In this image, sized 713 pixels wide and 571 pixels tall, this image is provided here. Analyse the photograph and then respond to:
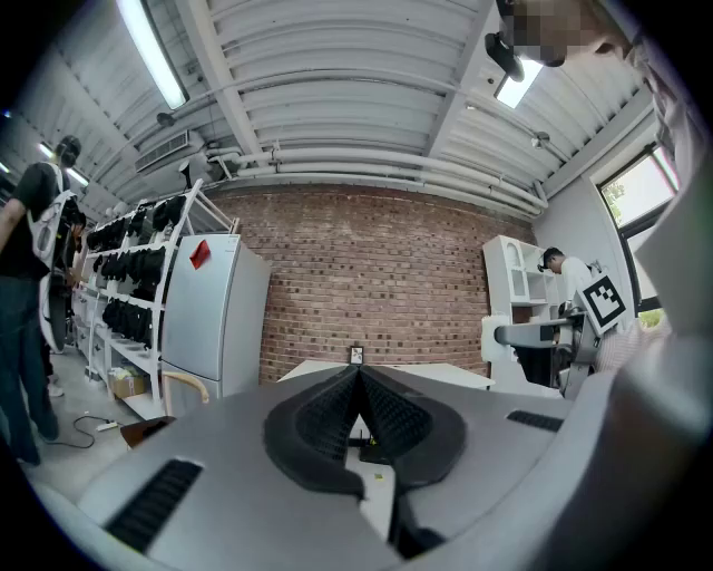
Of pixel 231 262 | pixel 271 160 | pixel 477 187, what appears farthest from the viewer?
pixel 477 187

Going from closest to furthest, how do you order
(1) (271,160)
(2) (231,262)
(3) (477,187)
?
(2) (231,262)
(1) (271,160)
(3) (477,187)

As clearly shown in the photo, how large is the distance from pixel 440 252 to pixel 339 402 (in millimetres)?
1775

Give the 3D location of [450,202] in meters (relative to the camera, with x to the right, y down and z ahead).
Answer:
(1.128, -1.006, 1.749)

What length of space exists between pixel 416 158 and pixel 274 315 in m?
1.909

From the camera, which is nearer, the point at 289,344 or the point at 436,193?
the point at 289,344

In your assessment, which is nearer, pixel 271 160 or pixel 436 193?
pixel 271 160

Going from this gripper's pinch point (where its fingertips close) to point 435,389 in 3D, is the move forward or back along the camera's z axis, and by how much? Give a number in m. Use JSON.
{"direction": "back", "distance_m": 0.037}

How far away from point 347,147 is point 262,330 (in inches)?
82.25

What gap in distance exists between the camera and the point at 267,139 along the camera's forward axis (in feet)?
4.606

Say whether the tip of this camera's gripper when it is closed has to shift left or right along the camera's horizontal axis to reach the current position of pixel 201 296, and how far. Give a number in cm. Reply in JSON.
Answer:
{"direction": "left", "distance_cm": 91.1}

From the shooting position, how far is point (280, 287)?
56.21 inches

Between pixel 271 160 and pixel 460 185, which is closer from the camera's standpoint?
pixel 271 160

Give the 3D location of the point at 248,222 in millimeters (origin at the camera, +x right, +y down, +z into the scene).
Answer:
(-1143, -680, 1559)

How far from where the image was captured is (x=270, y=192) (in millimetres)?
1657

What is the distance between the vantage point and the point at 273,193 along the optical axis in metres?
1.654

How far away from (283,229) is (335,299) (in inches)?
34.74

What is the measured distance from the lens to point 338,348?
1.341 m

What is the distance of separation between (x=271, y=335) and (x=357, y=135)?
215.4cm

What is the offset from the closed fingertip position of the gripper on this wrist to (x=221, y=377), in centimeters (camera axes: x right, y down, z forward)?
(-76.6, 45.9, 61.8)

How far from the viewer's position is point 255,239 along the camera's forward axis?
1519 millimetres

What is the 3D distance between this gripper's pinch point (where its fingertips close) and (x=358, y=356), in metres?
1.295

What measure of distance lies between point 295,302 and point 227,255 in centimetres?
69.0

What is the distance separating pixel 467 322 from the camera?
1444mm

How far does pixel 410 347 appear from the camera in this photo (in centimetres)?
137.0

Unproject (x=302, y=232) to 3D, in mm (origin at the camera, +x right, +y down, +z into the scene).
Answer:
(-522, -521, 1553)

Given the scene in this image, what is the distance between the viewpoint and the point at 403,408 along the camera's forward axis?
6.7cm
